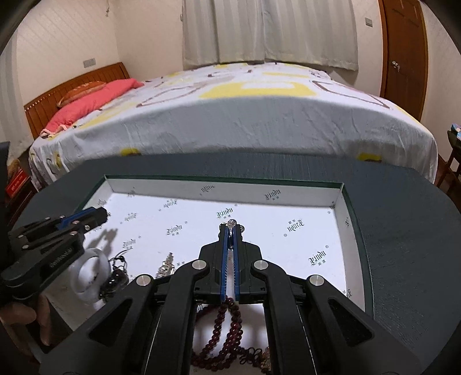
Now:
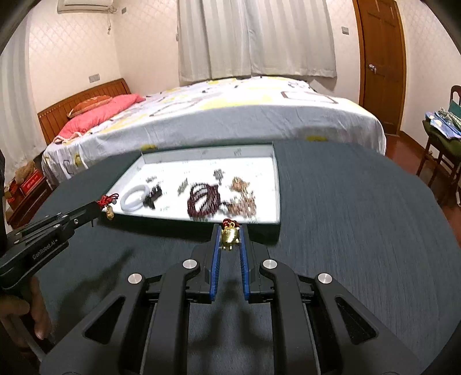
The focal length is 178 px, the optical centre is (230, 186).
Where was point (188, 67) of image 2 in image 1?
[192, 50]
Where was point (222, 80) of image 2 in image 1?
[232, 65]
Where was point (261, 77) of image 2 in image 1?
[276, 63]
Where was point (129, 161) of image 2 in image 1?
[101, 177]
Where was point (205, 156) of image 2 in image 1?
[208, 195]
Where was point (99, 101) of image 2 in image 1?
[91, 88]
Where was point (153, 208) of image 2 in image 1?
hidden
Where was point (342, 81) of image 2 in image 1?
[363, 75]
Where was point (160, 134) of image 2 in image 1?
[144, 134]
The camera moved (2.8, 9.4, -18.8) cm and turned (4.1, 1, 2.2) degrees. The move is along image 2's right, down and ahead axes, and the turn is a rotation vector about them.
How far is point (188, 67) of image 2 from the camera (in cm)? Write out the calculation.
In image 1: (192, 50)
Lens distortion: too large to triangulate
Depth ≈ 158.4 cm
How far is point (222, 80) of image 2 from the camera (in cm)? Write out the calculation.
In image 1: (232, 65)
Lens distortion: too large to triangulate
Depth ≈ 153.8 cm
